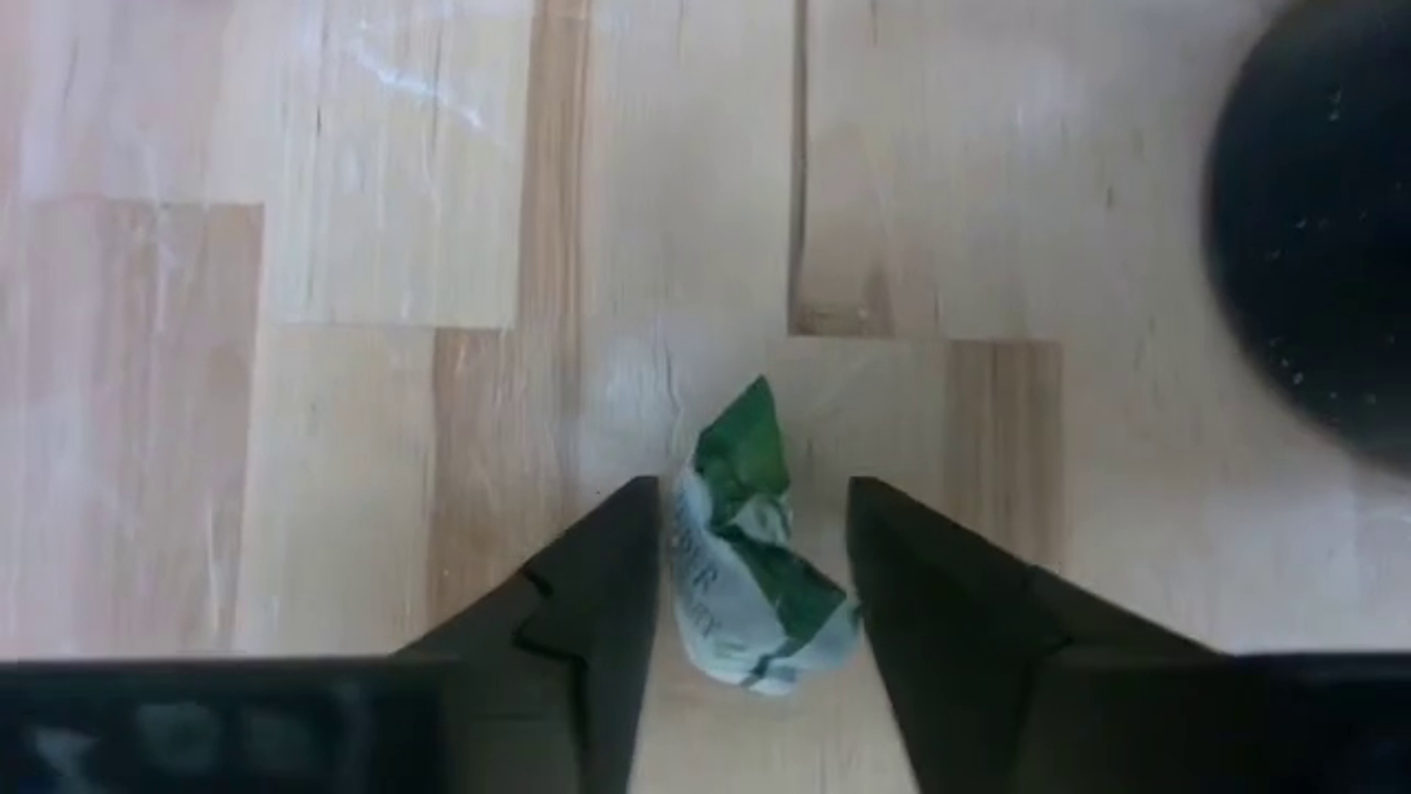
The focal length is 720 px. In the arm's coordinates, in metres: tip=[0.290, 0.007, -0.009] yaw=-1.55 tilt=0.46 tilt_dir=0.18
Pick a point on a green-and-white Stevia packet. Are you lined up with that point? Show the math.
Green-and-white Stevia packet: pixel (766, 616)
Going straight down, the gripper lands at: (769, 514)
Error right in the image ≈ 0.000 m
Error up in the image ≈ -0.011 m
Image right, in the arm's axes = (cos(yaw), sin(yaw)) = (cos(-1.55), sin(-1.55)) = (0.021, -1.000)
Image up, in the arm's axes = (-sin(yaw), cos(yaw)) = (1.000, 0.021)
Move = error right × image right + error up × image up = 0.000 × (0.021, -1.000) + (-0.011) × (1.000, 0.021) = (-0.011, 0.000) m
Goal = tip + move = (0.290, 0.007) + (-0.011, 0.000) = (0.279, 0.007) m
Distance to move = √((-0.011)² + 0.000²) = 0.011 m
Lined up (within 0.02 m)? 0.011 < 0.02, so yes
